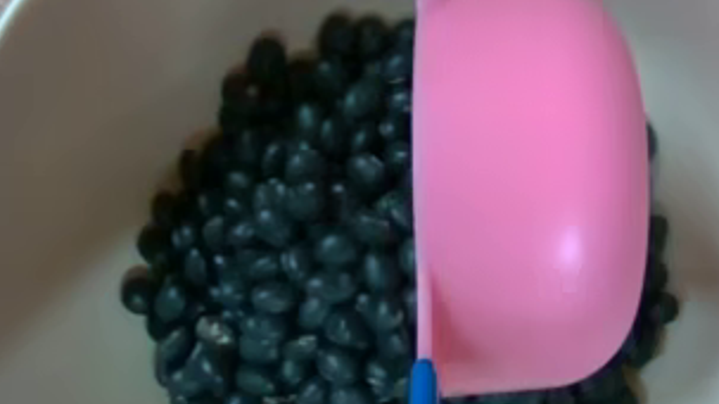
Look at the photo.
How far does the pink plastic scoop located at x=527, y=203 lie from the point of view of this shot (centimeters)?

It's roughly 10cm from the lens.

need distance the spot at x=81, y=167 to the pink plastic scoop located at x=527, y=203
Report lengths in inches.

About 4in apart.

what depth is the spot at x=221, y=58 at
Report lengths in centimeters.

I'd estimate 19cm.

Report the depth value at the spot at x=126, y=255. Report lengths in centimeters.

Estimated at 19cm.

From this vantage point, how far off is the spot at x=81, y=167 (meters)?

It's roughly 0.18m from the lens.

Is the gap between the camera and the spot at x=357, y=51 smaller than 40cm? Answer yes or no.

yes

